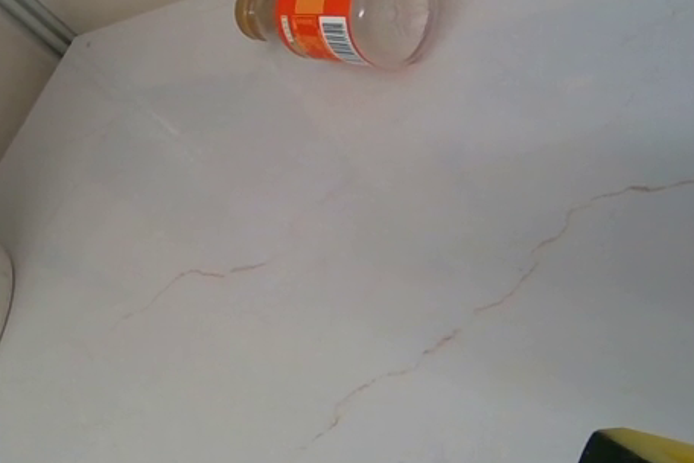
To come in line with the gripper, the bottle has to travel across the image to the left.
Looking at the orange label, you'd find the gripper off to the left in this shot.
